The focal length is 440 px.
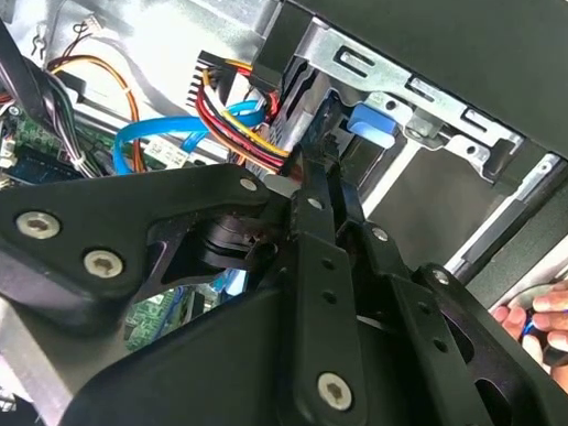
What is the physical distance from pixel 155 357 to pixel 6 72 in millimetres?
156

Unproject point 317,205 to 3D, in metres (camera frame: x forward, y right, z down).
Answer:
(0.124, 0.010, -0.002)

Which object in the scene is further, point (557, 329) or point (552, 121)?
point (557, 329)

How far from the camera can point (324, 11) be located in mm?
117

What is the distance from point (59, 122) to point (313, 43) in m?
0.158

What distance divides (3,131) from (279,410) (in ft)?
1.010

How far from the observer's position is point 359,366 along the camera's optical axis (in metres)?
0.070

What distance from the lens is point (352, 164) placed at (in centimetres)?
16.5

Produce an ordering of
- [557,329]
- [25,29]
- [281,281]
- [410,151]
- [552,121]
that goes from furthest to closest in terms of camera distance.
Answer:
[557,329]
[25,29]
[410,151]
[552,121]
[281,281]

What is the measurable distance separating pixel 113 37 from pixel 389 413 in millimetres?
284

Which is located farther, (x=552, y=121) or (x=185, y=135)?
(x=185, y=135)

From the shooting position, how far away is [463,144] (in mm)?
155

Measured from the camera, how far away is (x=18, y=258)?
6.4cm

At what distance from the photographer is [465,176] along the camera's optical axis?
0.206 m

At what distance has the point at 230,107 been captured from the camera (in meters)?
0.240

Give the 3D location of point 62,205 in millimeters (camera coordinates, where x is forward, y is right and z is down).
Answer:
(76, -38, -1)

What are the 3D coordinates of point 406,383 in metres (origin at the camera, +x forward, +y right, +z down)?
(0.079, 0.022, 0.031)

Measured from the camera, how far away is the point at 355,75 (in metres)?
0.130

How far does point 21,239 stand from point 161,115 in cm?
26.1

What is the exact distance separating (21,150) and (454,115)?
287 mm

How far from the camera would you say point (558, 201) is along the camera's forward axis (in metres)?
0.152

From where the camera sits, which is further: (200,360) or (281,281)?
(281,281)

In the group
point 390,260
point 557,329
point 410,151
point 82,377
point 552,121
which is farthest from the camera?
point 557,329
